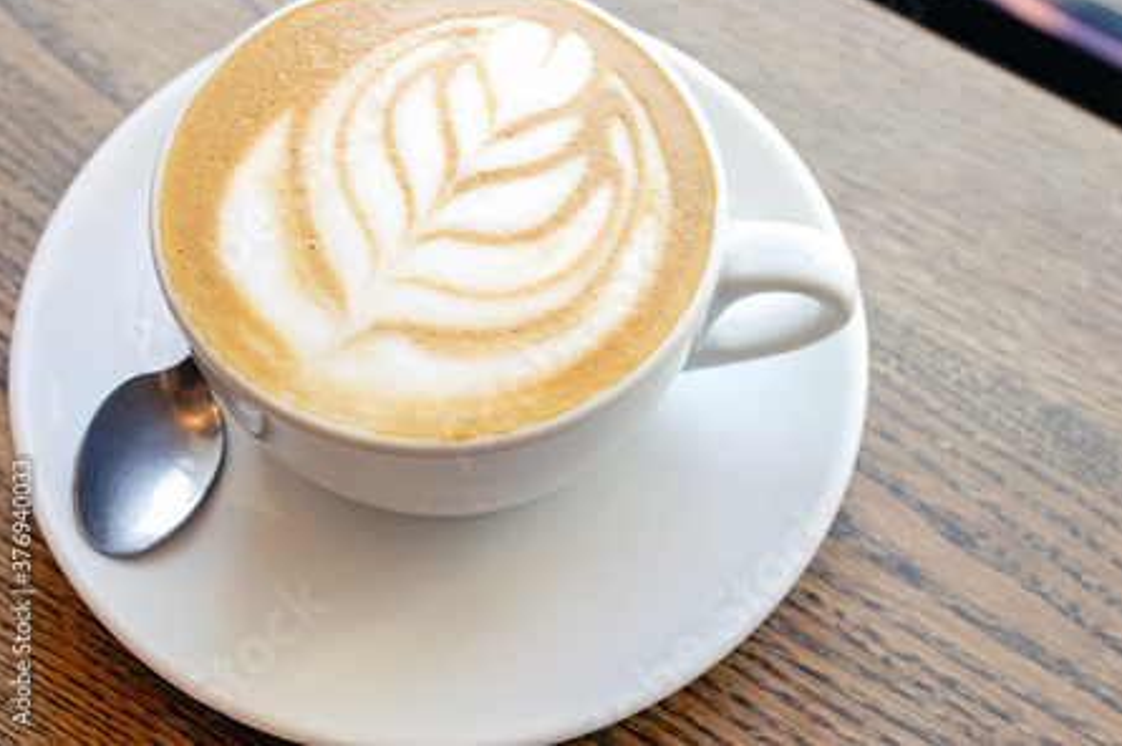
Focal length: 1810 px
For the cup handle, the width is 3.5 centimeters.
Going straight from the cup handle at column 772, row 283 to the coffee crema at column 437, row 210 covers 5.9 centimeters.
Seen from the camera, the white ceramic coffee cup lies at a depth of 29.6 centimeters.
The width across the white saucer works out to 14.0 centimeters.
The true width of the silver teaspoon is 2.4 centimeters.
